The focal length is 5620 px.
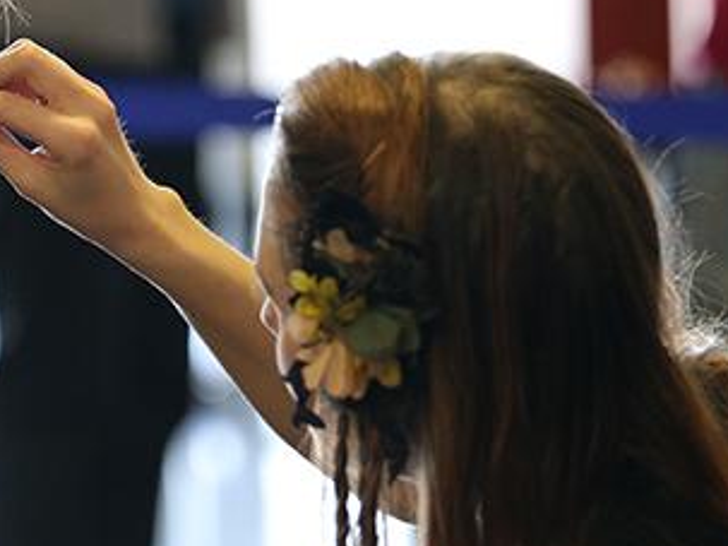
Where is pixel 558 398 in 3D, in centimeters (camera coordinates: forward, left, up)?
(325, -11, -7)

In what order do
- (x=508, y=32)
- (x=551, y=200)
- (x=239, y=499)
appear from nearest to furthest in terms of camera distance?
(x=551, y=200), (x=239, y=499), (x=508, y=32)

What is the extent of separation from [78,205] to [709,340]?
455 millimetres

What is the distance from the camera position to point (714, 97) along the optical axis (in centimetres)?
638

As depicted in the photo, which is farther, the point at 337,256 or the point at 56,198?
the point at 56,198

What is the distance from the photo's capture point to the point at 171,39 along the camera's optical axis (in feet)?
22.8

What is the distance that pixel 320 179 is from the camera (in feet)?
11.0

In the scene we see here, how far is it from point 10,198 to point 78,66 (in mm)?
203

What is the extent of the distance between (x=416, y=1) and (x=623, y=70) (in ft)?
17.3

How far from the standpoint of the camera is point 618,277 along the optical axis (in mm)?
3242

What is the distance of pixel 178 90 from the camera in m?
6.50

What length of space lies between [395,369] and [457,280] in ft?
0.23

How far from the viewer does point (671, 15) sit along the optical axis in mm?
12141

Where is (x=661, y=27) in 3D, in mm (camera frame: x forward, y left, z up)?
(11859, -627, 516)

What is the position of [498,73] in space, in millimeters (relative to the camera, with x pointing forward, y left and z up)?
(3320, -79, 118)

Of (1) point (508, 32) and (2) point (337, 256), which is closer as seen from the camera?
(2) point (337, 256)

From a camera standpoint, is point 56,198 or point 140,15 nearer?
point 56,198

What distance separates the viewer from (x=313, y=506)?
33.0ft

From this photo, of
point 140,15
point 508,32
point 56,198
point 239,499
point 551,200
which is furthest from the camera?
point 508,32

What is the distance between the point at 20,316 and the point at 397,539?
0.57 m

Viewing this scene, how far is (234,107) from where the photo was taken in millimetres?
6486

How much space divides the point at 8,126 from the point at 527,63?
0.50 meters

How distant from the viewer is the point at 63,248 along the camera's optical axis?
6.79 m
